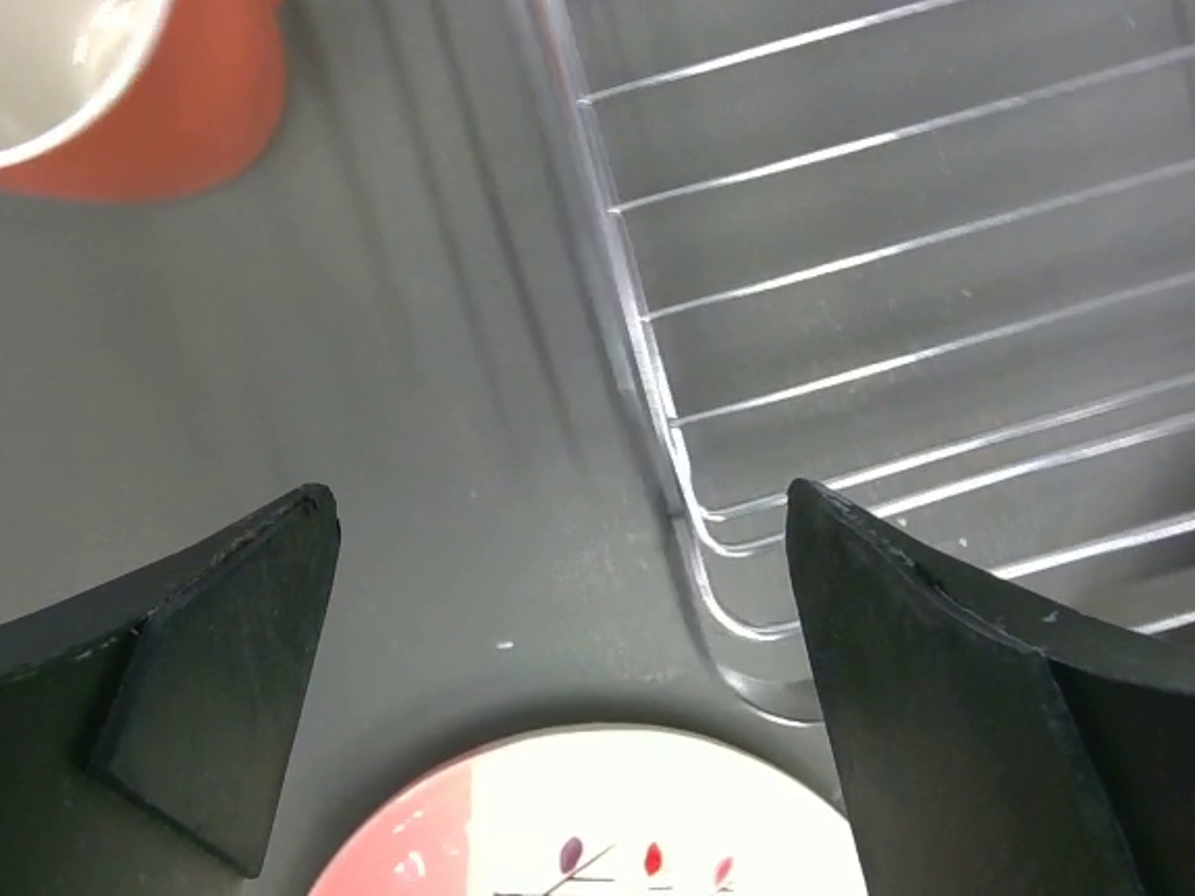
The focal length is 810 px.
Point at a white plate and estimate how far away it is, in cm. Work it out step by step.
Position in the image: (591, 811)
Edges: (381, 810), (832, 810)
Apparent size = 832 - 381 = 451 px
Real size ≈ 13.9 cm
Distance = focal length * real size / apparent size = 810 * 13.9 / 451 = 25.0 cm
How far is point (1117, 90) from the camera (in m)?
0.240
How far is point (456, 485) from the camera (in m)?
0.247
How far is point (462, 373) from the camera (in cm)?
24.4
